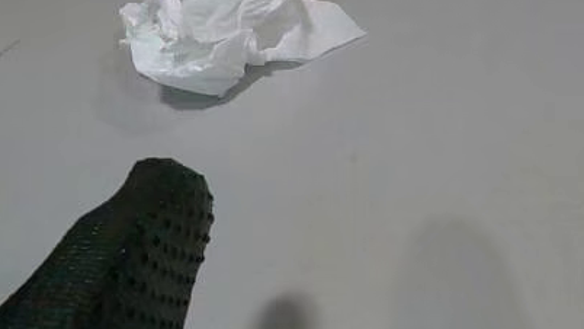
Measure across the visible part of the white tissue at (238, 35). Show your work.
Physical size ≈ 8.0 cm
Endpoints: (124, 21), (336, 47)
Size in the image = √((336 − 124)² + (47 − 21)²) = 214 px
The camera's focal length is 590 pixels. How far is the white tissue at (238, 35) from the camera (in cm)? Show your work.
Depth = focal length × physical size / size in the image = 590 × 8.0 / 214 = 22.1 cm
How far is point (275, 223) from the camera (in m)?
0.154
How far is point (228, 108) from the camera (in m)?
0.200
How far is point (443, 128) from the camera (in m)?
0.170
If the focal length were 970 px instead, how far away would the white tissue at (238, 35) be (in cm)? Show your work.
Depth = focal length × physical size / size in the image = 970 × 8.0 / 214 = 36.3 cm
